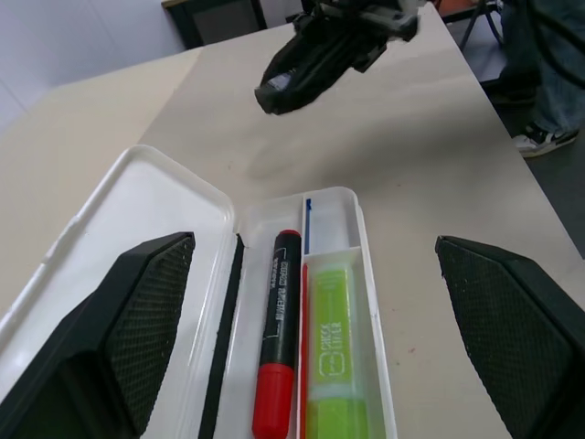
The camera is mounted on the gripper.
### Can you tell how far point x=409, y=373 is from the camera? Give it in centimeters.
16.7 centimeters.

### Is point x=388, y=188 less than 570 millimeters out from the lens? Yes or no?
Yes.

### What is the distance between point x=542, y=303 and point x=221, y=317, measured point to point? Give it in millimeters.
174 millimeters.

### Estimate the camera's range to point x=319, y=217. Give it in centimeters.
24.8 centimeters.

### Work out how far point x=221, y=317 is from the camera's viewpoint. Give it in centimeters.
20.9 centimeters.

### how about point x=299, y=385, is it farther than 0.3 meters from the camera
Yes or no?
No.

